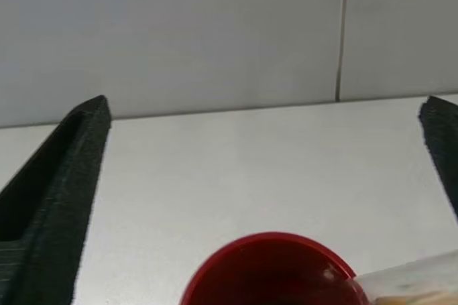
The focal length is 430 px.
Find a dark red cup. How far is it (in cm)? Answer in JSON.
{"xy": [250, 299], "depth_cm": 23.6}
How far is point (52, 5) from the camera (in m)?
0.289
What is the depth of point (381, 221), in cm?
28.7
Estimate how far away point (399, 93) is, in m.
0.343
